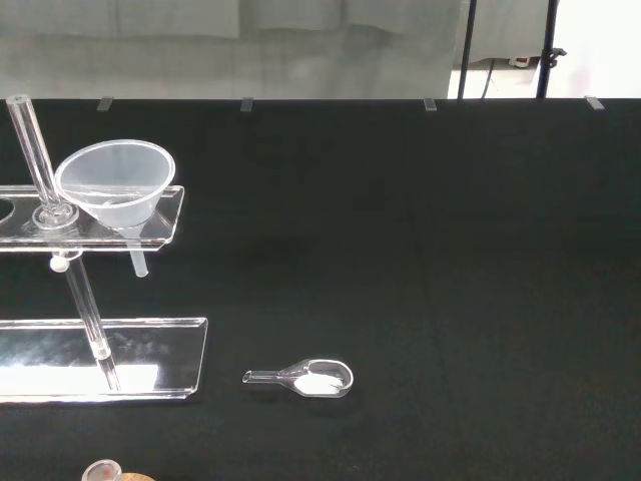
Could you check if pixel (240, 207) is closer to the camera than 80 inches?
Yes.
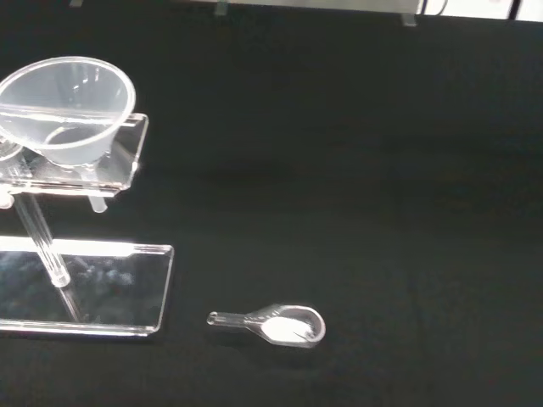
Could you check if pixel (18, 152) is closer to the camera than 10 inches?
No.
